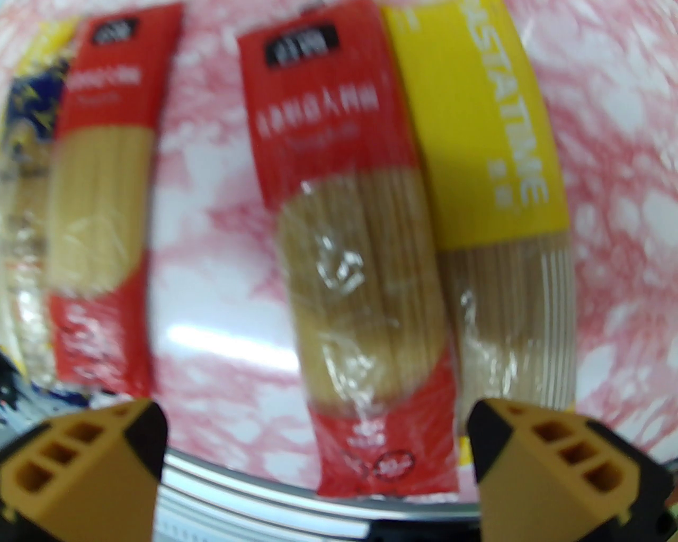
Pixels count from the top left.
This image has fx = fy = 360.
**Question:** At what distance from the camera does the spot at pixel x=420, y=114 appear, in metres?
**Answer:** 0.160 m

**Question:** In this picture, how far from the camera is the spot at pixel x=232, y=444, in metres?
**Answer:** 0.212 m

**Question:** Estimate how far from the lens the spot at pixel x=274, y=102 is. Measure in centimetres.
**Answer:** 15.9 cm

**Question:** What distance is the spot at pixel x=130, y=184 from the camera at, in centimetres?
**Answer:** 19.1 cm

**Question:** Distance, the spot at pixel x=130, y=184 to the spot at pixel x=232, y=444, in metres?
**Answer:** 0.184 m

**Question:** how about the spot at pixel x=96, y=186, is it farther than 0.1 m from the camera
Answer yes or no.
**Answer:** Yes

